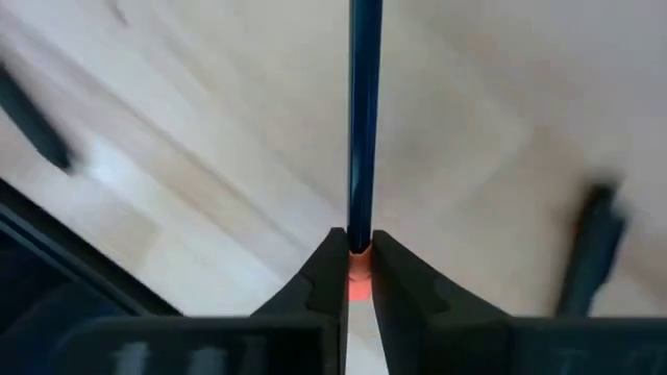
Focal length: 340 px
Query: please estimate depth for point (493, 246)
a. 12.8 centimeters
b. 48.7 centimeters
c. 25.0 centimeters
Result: a. 12.8 centimeters
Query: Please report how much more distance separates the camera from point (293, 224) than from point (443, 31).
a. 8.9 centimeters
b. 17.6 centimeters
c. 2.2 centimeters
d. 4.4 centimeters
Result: d. 4.4 centimeters
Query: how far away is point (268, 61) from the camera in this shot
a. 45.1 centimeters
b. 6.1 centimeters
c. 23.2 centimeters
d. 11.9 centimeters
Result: d. 11.9 centimeters
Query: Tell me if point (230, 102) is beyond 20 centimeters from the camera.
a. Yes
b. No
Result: b. No
